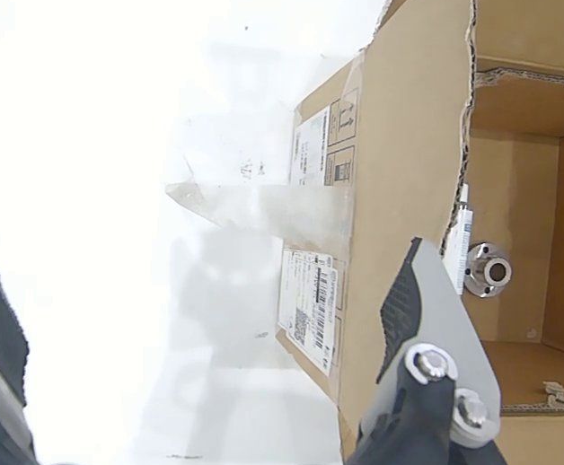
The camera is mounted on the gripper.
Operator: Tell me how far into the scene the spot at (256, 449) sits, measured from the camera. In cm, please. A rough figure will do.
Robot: Depth: 45cm.
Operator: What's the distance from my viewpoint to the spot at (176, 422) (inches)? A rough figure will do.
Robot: 17in or so.
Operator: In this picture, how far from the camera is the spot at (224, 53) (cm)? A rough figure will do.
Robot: The camera is 42cm from the spot at (224, 53).
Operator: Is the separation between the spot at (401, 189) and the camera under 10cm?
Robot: No
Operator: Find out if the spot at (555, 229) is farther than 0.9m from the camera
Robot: No
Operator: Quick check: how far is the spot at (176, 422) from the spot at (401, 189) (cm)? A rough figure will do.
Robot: Around 36cm, point to point.
